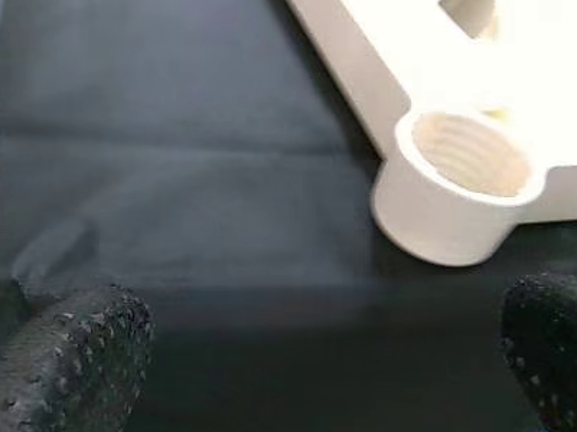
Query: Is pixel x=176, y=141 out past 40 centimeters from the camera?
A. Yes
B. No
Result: B.
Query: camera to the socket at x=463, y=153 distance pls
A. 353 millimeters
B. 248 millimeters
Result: B.
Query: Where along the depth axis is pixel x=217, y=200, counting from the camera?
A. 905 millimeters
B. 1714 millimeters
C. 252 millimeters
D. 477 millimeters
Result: C.
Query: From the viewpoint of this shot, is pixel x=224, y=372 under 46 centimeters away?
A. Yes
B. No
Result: A.
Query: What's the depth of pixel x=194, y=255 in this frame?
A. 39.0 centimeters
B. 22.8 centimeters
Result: B.
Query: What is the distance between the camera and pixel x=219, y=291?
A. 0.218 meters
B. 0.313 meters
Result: A.
